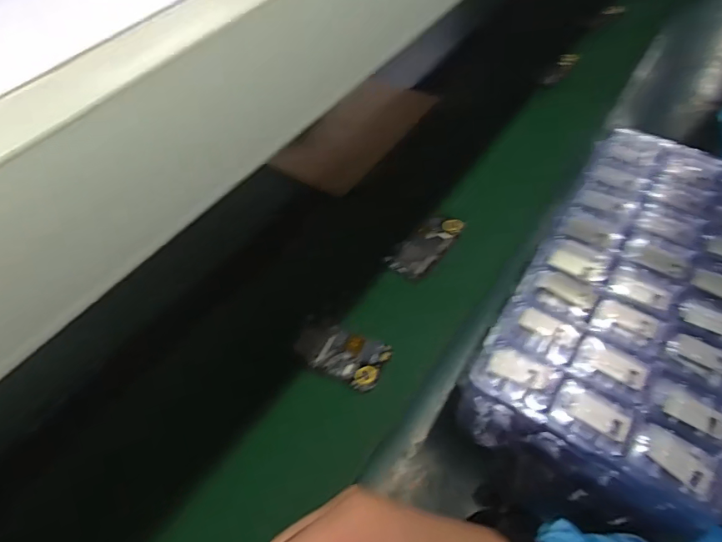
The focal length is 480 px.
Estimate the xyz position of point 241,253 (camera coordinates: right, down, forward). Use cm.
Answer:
(-16.2, -2.3, 66.0)

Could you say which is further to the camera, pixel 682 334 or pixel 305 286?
pixel 305 286

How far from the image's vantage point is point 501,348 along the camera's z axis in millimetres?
419

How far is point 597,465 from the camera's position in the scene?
364mm

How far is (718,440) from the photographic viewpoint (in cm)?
35.6

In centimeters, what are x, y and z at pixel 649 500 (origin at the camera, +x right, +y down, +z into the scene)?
(22.4, 17.8, 35.7)

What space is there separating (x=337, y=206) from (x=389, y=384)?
0.840 ft

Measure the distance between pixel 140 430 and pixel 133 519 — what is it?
0.100 m

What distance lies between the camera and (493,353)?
415mm

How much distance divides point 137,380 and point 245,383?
0.132m

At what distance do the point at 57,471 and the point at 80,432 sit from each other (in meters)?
0.044

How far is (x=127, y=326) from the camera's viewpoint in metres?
0.629

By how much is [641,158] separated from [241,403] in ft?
1.949

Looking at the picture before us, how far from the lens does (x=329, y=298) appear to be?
0.652 m

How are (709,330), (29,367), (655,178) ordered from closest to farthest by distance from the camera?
1. (709,330)
2. (655,178)
3. (29,367)

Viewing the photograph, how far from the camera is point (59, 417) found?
1.900ft

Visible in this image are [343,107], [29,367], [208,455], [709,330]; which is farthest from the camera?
[343,107]

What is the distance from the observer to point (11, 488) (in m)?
0.543

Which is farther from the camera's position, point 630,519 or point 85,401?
point 85,401

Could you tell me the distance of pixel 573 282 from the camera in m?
0.445

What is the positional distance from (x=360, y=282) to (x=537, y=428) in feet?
1.082

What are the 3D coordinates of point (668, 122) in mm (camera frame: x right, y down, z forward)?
(609, -295, 899)

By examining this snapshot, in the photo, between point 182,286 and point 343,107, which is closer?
point 182,286
